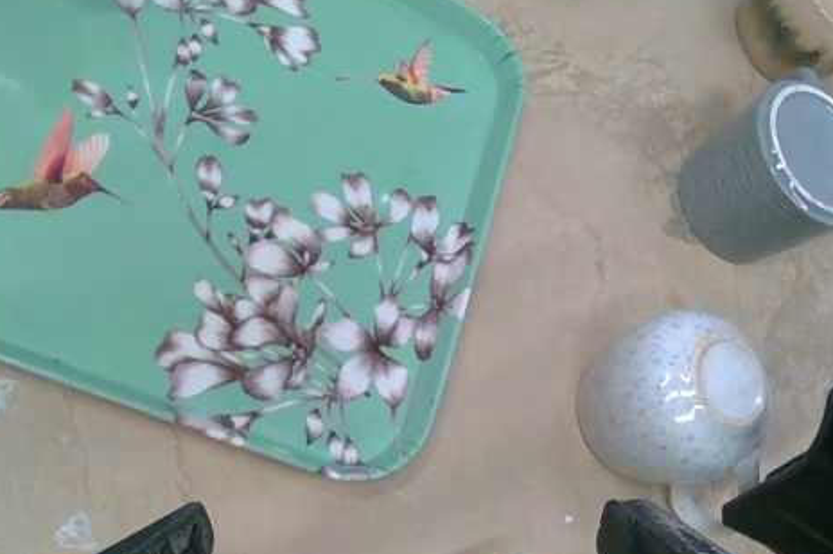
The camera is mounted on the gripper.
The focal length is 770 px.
Operator: I'm about to grab the white mug at column 675, row 380. How wide is it? Use a full sentence.
Robot: A gripper closing on the white mug at column 675, row 380 needs an opening of about 101 mm.
Operator: Check which of the grey ribbed cup at column 776, row 183 and the white mug at column 675, row 380 is farther from the camera. Use a full sentence.
Robot: Checking the grey ribbed cup at column 776, row 183 against the white mug at column 675, row 380, the farther from the camera turns out to be the grey ribbed cup.
Operator: what is distance of the green floral tray at column 130, row 164 to the camera
Use a full sentence.
Robot: The z-distance from the camera to the green floral tray at column 130, row 164 is 374 mm.
Operator: How far would I have to move to get from the white mug at column 675, row 380 to the grey ribbed cup at column 776, row 183 in a straight line? Use a full sentence.
Robot: The distance from the white mug at column 675, row 380 to the grey ribbed cup at column 776, row 183 is 165 mm.
